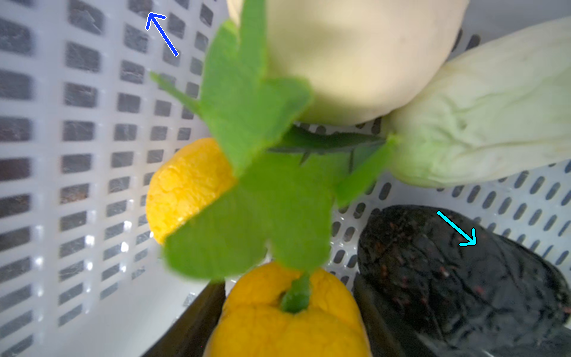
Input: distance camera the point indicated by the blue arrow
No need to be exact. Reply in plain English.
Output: It's about 7 centimetres away.
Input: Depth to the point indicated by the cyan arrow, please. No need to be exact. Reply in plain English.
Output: Roughly 7 centimetres from the viewpoint.
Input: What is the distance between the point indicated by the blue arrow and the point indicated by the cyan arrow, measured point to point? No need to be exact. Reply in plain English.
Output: Around 14 centimetres.
